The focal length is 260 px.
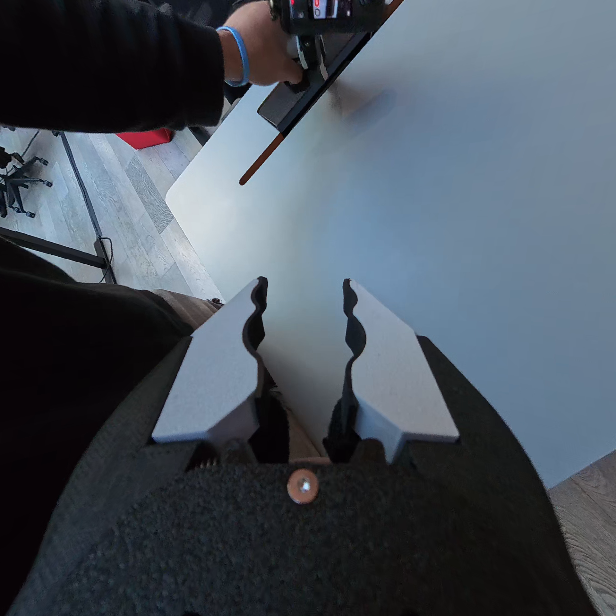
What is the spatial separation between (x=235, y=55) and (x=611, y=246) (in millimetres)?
459

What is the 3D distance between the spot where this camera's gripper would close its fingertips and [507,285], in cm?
25.7

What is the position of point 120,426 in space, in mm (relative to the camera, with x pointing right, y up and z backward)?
(-46, -29, -64)

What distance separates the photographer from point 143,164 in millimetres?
2080

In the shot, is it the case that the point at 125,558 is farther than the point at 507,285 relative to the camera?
No

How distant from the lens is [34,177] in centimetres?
297.1

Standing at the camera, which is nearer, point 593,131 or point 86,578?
point 86,578

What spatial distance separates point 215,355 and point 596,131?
17.31 inches

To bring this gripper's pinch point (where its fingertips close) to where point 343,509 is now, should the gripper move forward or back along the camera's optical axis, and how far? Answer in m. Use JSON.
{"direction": "back", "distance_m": 0.106}

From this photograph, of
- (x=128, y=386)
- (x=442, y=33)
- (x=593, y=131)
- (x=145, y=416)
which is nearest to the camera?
(x=145, y=416)

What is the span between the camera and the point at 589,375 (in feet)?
0.797

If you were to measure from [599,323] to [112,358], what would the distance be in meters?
0.452

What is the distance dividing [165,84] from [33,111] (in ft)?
0.391

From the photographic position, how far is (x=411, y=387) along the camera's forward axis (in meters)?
0.074

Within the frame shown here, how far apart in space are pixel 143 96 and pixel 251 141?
0.871 feet

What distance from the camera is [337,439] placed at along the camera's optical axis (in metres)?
0.328

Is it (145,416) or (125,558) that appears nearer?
(125,558)

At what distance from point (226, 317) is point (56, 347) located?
18.3 centimetres

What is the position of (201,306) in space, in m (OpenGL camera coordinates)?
(-0.182, 0.003, -0.444)

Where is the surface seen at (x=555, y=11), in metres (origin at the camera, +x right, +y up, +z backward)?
(0.302, 0.361, -0.314)

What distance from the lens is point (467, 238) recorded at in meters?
0.310

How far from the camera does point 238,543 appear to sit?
0.043m

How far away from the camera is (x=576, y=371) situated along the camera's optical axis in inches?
9.74

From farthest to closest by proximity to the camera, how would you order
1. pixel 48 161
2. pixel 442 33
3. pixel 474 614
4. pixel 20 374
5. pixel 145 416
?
1. pixel 48 161
2. pixel 442 33
3. pixel 20 374
4. pixel 145 416
5. pixel 474 614

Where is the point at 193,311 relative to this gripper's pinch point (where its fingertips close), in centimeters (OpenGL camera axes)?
(-18.2, -2.0, -26.1)

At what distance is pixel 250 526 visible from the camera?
0.146 ft

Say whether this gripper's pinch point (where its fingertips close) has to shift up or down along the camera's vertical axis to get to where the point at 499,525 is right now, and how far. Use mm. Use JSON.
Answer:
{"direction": "down", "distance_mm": 55}
